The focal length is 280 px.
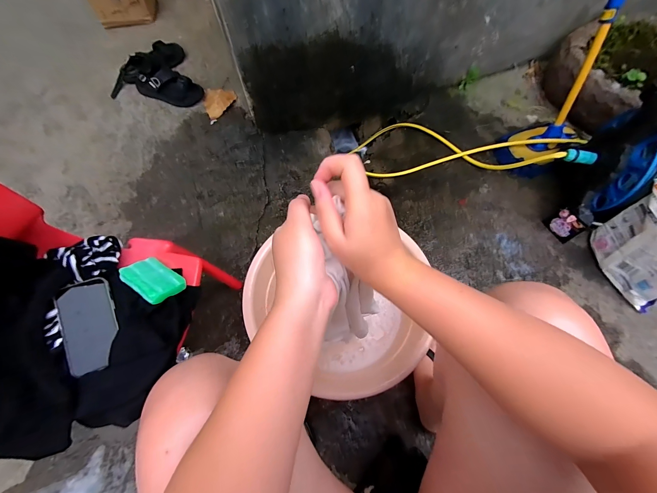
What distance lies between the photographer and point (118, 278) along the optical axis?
492mm

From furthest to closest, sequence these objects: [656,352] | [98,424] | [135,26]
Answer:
[135,26]
[656,352]
[98,424]

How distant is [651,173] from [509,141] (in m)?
0.368

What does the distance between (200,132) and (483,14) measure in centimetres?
101.3

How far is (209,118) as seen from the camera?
0.965 m

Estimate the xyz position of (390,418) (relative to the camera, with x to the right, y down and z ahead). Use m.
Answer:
(0.148, 0.407, 0.654)

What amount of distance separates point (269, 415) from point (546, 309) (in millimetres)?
293

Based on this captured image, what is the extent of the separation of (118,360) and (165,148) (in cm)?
76.4

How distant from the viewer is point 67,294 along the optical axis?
0.452m

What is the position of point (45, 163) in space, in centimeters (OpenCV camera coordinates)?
(-92.7, -27.2, 90.6)

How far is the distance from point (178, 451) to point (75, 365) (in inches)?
12.84

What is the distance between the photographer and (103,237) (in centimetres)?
52.9

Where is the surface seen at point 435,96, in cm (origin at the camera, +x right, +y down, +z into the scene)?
(41.8, -58.4, 108.2)

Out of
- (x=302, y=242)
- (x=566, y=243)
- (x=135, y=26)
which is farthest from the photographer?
(x=135, y=26)

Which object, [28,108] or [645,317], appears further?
[28,108]

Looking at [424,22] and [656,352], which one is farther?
[424,22]

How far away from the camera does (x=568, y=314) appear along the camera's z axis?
28.8 cm

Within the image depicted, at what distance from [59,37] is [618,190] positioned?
1.966 m

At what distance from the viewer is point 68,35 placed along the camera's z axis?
1.104m

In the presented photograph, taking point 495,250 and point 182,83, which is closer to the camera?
point 495,250

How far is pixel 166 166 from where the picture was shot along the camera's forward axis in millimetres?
922

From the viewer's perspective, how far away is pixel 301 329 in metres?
0.225

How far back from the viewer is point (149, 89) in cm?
96.1
